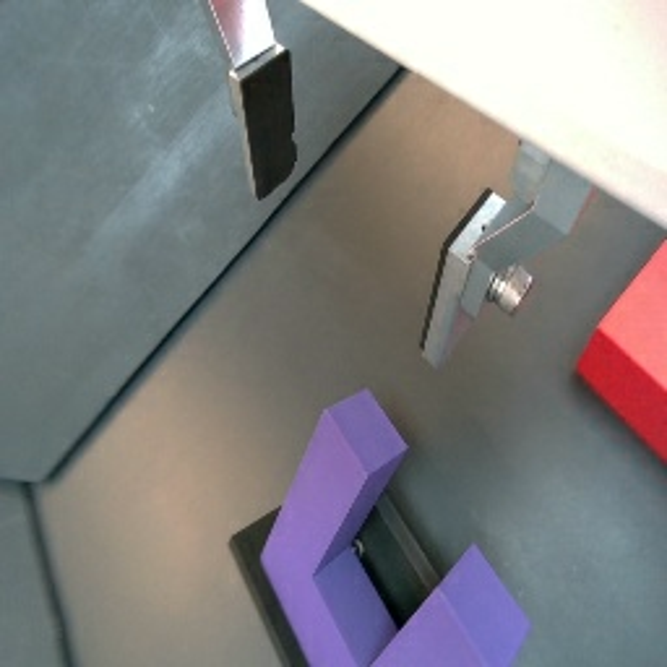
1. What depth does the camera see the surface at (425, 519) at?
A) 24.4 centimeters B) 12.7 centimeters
A)
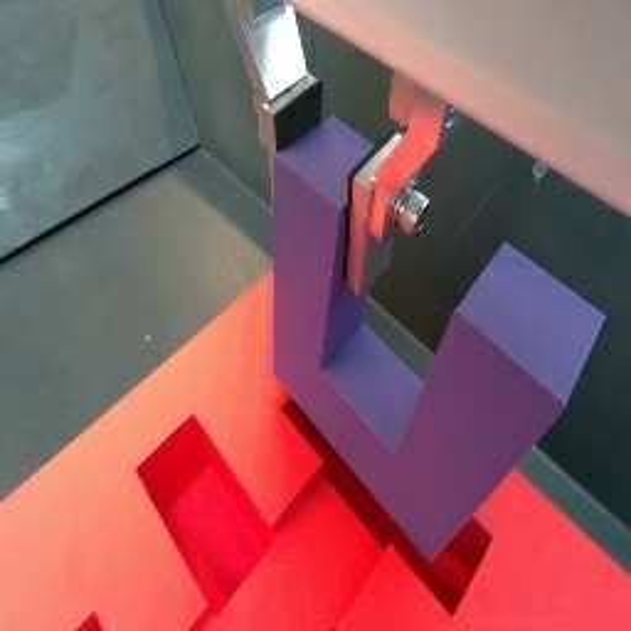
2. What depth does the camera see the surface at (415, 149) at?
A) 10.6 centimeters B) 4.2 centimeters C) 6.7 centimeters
A)
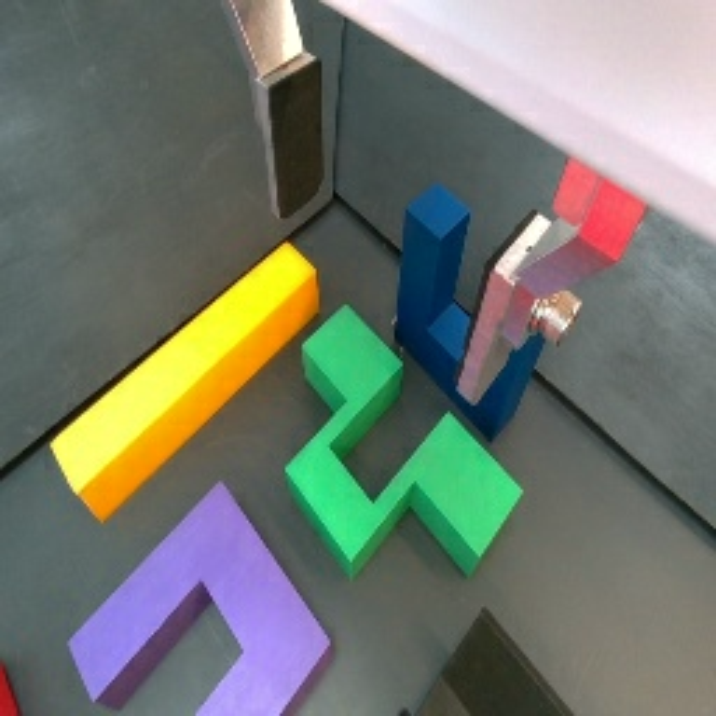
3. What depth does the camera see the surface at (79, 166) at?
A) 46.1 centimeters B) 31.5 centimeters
B)
